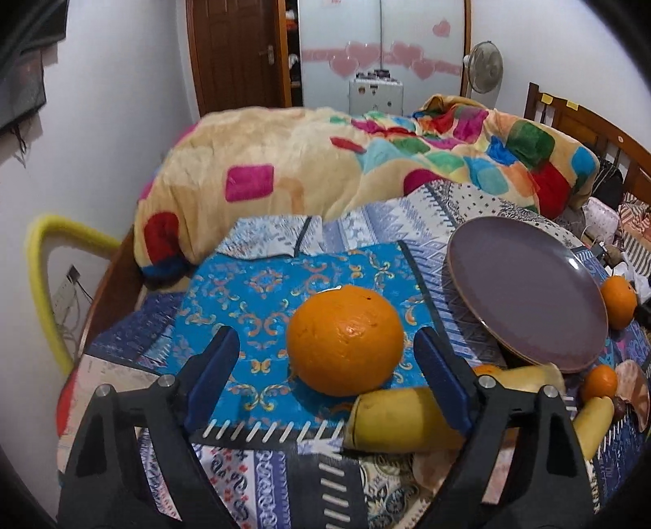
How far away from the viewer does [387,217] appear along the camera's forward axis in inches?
14.17

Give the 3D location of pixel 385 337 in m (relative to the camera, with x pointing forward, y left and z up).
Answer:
(0.116, -0.029, -0.037)

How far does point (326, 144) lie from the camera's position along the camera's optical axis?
1.553 feet

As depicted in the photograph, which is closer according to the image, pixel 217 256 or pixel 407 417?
pixel 407 417

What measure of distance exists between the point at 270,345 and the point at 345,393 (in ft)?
0.23

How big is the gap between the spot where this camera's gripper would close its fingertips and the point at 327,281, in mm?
77

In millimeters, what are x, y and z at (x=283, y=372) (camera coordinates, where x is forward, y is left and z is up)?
(152, 28, -72)

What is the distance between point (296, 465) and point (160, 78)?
7.714ft

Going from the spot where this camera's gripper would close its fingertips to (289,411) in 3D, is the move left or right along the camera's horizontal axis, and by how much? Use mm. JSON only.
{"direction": "left", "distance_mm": 22}

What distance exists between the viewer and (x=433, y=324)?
171mm

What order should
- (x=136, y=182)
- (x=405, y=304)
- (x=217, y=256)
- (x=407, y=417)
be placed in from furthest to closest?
(x=136, y=182)
(x=217, y=256)
(x=405, y=304)
(x=407, y=417)

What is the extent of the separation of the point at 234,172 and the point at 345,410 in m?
0.43

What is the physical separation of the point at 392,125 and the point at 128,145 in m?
1.48

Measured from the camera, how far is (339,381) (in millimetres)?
111

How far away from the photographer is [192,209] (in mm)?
434

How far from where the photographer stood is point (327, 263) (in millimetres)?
218

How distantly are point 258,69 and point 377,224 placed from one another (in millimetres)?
2348

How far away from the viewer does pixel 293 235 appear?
339 millimetres

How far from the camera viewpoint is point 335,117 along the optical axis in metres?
0.71

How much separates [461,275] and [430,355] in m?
0.12

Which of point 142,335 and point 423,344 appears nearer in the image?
point 423,344

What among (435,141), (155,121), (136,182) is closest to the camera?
(435,141)

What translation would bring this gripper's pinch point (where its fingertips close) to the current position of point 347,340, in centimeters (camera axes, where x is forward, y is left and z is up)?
(-1.9, -1.0, -0.1)

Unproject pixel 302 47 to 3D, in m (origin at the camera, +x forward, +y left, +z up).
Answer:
(1.314, 0.170, 1.563)

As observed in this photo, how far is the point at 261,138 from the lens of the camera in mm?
517

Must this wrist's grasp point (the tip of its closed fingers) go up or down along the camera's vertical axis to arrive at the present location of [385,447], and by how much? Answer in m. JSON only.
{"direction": "down", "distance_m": 0.055}

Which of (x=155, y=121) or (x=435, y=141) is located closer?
(x=435, y=141)
